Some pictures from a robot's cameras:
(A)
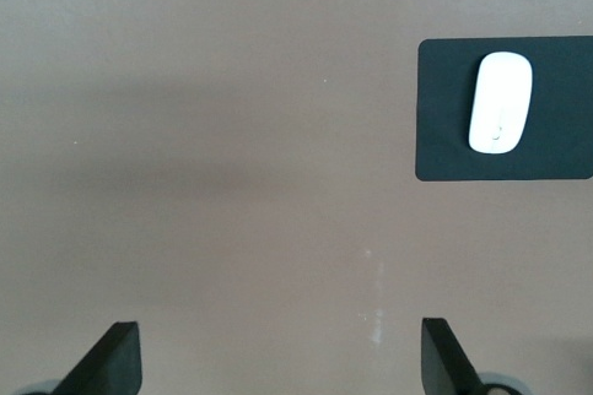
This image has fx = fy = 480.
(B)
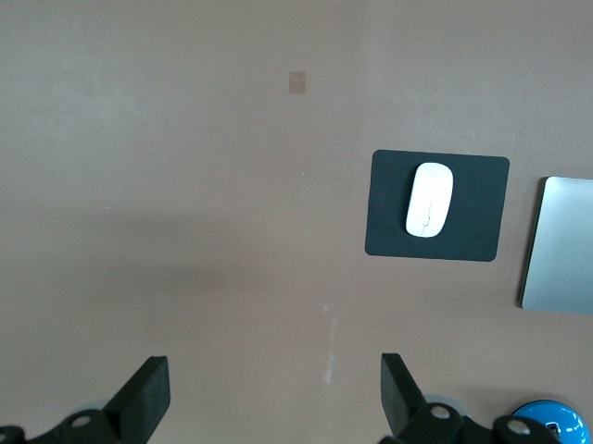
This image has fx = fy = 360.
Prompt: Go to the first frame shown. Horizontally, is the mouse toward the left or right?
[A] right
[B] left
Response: [A]

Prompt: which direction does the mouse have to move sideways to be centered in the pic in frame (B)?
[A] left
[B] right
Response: [A]

